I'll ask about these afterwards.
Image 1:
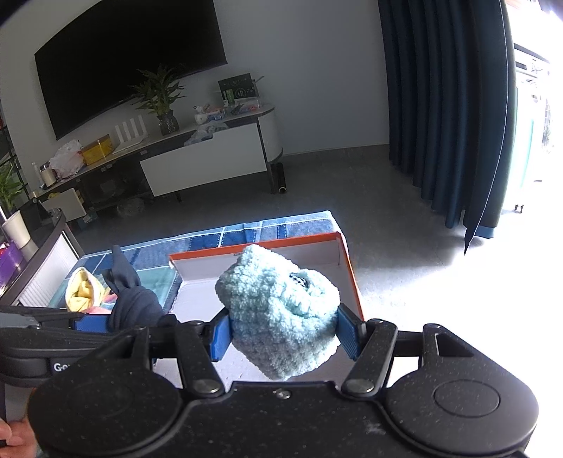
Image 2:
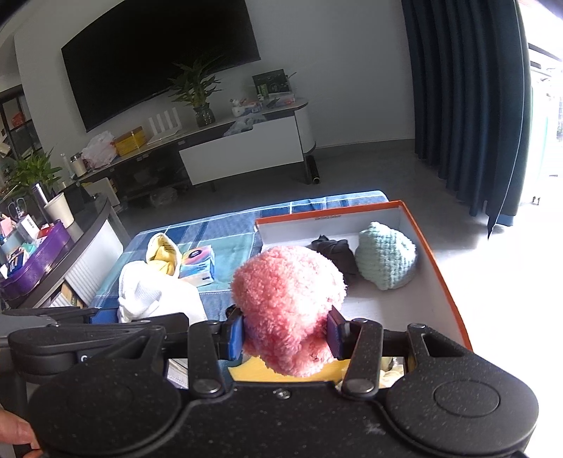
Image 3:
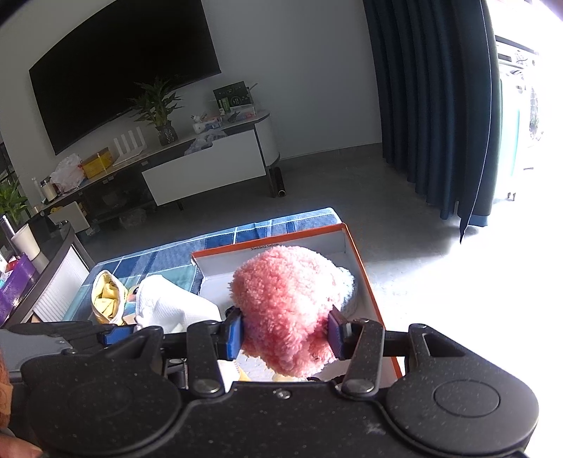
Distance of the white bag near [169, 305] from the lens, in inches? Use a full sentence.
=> The range from the camera to the white bag near [169, 305] is 7.4 inches.
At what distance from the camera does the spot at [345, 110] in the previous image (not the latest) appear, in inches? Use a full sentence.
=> The distance between the lens and the spot at [345, 110] in the previous image (not the latest) is 55.9 inches.
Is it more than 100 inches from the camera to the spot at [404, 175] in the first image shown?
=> no
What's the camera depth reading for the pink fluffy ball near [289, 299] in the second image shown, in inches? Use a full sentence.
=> The pink fluffy ball near [289, 299] in the second image shown is at a depth of 4.4 inches.
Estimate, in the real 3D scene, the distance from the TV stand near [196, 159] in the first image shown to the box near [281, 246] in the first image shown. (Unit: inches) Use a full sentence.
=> The vector from the TV stand near [196, 159] in the first image shown to the box near [281, 246] in the first image shown has a length of 37.6 inches.
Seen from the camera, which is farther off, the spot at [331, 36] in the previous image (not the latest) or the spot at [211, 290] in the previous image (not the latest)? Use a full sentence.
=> Of the spot at [331, 36] in the previous image (not the latest) and the spot at [211, 290] in the previous image (not the latest), the camera is farther from the spot at [331, 36] in the previous image (not the latest).
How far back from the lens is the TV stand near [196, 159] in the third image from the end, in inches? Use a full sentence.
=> The camera depth at the TV stand near [196, 159] in the third image from the end is 43.2 inches.
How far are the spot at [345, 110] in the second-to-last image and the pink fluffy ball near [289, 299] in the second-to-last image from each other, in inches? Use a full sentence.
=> The estimated distance from the pink fluffy ball near [289, 299] in the second-to-last image to the spot at [345, 110] in the second-to-last image is 63.4 inches.
